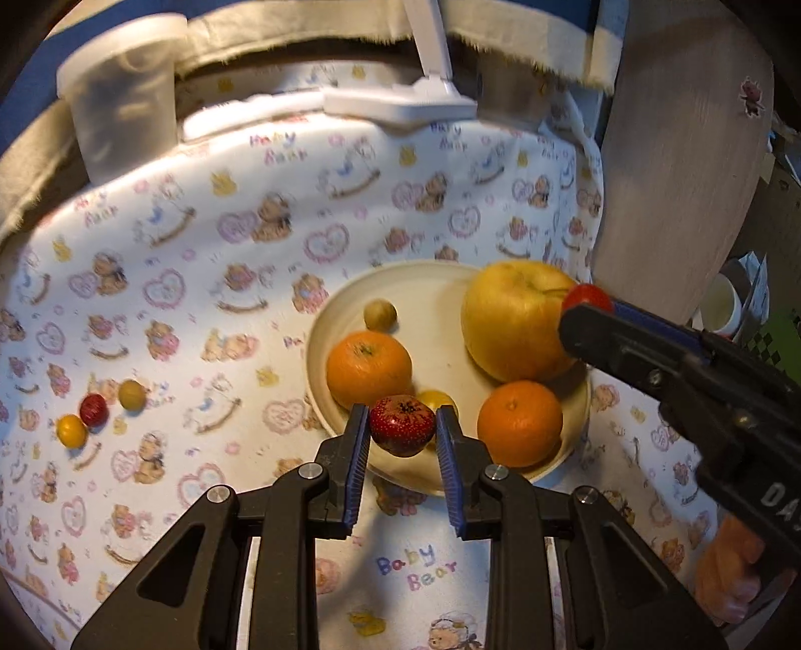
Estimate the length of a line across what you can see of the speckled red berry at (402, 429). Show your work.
True size ≈ 2.5 cm
Edges: (400, 395), (404, 458)
Size in pixels = √((404 - 400)² + (458 - 395)²) = 63 px
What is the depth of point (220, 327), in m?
0.215
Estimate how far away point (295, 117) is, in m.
0.174
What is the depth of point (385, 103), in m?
0.160
